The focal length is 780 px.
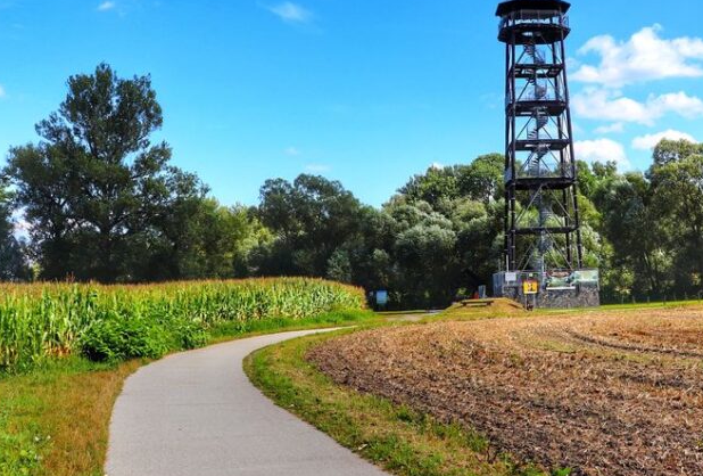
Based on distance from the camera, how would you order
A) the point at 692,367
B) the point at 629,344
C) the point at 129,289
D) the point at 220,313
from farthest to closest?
1. the point at 220,313
2. the point at 129,289
3. the point at 629,344
4. the point at 692,367

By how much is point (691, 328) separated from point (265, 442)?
14734mm

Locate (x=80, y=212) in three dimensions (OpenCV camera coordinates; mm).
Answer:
(-19752, -1941, 59710)

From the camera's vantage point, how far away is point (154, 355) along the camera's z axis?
1880 cm

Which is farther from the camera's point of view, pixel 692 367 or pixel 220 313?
pixel 220 313

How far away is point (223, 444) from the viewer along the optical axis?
874 cm

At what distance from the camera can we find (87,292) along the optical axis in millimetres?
19486

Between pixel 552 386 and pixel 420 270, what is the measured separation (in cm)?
4545

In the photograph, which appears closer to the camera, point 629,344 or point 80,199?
point 629,344

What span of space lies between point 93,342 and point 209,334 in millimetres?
8619

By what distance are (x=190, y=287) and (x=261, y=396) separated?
15877 millimetres

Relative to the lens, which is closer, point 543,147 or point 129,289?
point 129,289

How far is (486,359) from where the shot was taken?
14.9 meters

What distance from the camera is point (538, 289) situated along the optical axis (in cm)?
4244

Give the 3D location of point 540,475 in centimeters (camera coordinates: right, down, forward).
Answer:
(158, 198, 642)

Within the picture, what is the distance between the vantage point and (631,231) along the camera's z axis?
5765 centimetres

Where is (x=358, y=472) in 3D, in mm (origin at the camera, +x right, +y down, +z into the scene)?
(80, 2124, 7183)

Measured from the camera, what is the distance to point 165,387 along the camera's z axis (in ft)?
44.6

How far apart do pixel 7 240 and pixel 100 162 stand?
8540 millimetres

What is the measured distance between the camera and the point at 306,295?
116 feet

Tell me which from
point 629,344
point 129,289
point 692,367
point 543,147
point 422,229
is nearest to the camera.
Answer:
point 692,367

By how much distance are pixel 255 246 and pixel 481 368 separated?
175 feet

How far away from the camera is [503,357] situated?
15.0 m
